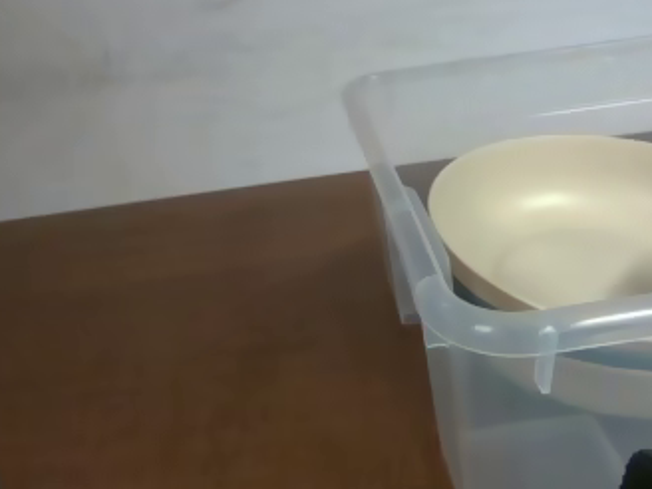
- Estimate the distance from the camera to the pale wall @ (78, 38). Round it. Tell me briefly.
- The depth is 56 cm.
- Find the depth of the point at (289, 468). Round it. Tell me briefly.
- I'd say 31 cm.
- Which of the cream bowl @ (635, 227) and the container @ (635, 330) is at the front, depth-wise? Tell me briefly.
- The container is closer to the camera.
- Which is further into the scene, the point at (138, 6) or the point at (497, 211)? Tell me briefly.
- My answer is the point at (138, 6).
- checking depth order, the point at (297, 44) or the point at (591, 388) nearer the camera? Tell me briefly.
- That's the point at (591, 388).
